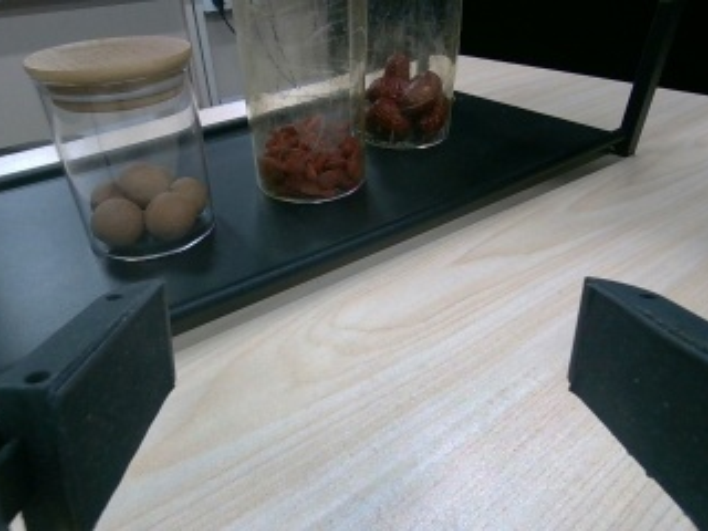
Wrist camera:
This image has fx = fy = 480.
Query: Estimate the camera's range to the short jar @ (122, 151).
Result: Approx. 7.6 in
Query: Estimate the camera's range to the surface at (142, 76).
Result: Approx. 7.1 in
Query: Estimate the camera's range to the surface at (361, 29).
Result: Approx. 9.4 in
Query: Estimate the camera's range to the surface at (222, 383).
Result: Approx. 6.7 in
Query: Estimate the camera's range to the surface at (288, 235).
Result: Approx. 9.4 in
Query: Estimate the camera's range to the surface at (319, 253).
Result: Approx. 8.5 in
